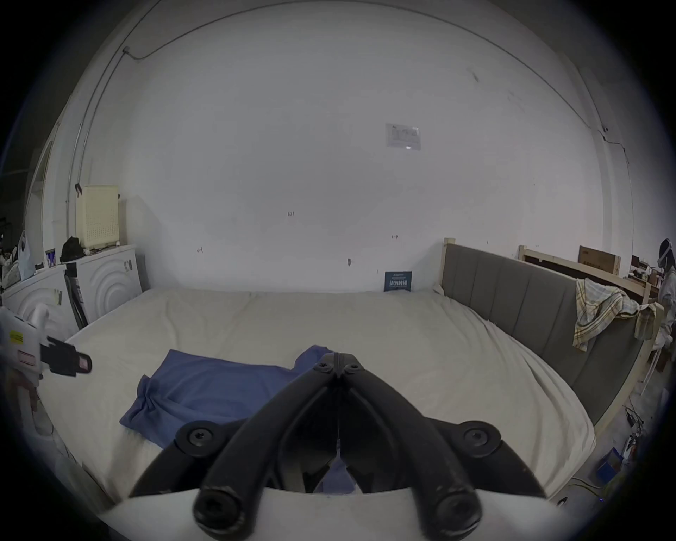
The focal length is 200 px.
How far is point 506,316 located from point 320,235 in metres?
1.004

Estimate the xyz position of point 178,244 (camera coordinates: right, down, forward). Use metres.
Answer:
(-1.113, -0.181, 1.103)

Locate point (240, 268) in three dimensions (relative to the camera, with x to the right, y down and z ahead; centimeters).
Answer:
(-61.1, -1.5, 116.1)

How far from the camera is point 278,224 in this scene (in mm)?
1113

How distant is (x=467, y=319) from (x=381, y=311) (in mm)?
390

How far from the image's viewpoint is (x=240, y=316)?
804mm

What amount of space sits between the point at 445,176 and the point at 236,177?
4.308 feet

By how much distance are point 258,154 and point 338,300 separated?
0.976 m

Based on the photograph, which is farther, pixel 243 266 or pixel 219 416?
pixel 243 266

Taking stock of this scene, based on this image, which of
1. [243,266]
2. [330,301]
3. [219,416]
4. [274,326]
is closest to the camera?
[219,416]

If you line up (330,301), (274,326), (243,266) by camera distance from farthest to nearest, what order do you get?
(243,266)
(330,301)
(274,326)

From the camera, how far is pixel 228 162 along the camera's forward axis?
1003 mm

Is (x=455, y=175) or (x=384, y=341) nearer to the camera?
(x=384, y=341)

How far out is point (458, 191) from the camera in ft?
3.619

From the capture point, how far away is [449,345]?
58.5 centimetres

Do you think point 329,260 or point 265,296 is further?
point 329,260

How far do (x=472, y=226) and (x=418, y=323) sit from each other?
893 millimetres

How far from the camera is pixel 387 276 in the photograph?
3.980ft

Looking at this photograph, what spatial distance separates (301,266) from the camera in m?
1.176

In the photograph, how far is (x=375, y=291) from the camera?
1.230 meters

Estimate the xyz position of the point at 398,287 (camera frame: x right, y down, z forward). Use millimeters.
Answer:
(384, 108, 1232)

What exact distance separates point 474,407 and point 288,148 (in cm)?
138.9

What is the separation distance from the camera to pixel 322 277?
47.13 inches
